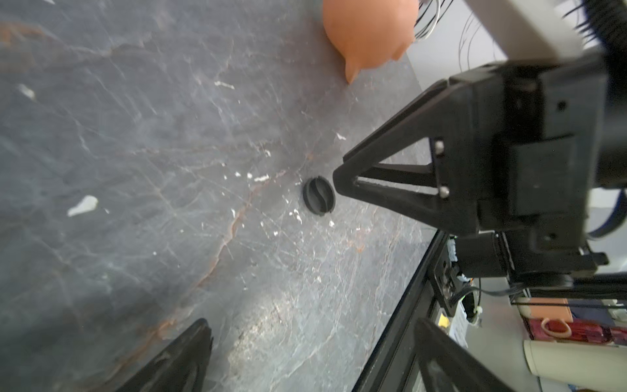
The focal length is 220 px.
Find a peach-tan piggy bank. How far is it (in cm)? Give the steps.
Position in the image: (369, 27)
Edges: (331, 41), (412, 41)
Apparent size = 412 − 331 = 81 px
Physical size ≈ 9.7 cm
Depth = focal length × physical size / apparent size = 220 × 9.7 / 81 = 26.3 cm
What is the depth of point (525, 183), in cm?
8.0
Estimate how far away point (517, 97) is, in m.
0.081
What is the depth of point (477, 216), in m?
0.107
